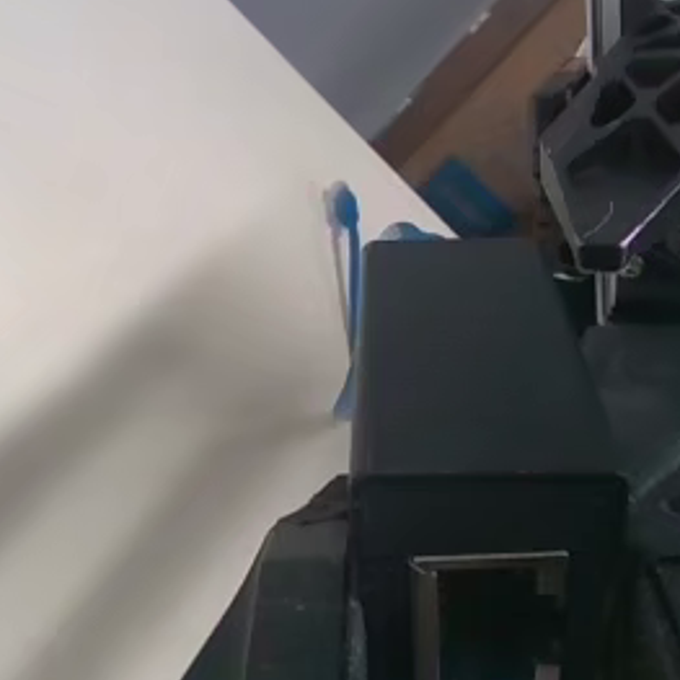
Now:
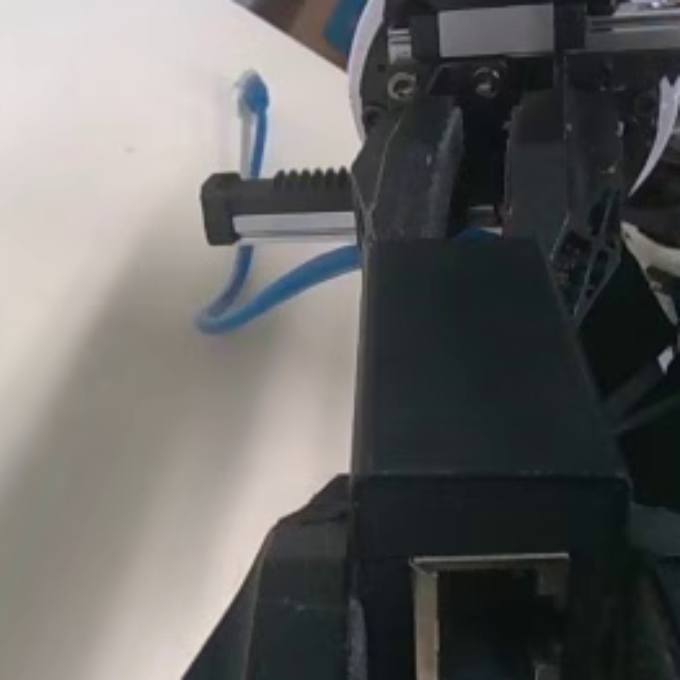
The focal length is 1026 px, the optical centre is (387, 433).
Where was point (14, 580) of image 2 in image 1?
[78, 598]
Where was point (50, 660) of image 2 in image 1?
out of view
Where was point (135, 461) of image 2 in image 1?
[206, 518]
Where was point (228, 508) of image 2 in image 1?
hidden
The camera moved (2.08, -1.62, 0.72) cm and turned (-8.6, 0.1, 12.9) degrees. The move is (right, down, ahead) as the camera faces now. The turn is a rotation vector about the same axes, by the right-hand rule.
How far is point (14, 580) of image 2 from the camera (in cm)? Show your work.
In image 1: (78, 598)
Lens distortion: small
With the camera's turn undone = (78, 598) rotated by (8.6, -0.1, -12.9) degrees = (108, 508)
Shift in x = 108 - 14 = 94 px
Pixels from centre = 108 - 387 = -279 px
Depth = (focal length * move right - pixels from centre * move ahead) / shift = (1026 * 2.08 - (-279) * 0.72) / 94 = (2134.08 - (-200.88)) / 94 = 2334.96 / 94 = 24.8 cm
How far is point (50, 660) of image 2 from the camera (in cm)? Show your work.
In image 1: out of view, so can't triangulate
Depth ≈ 23.2 cm
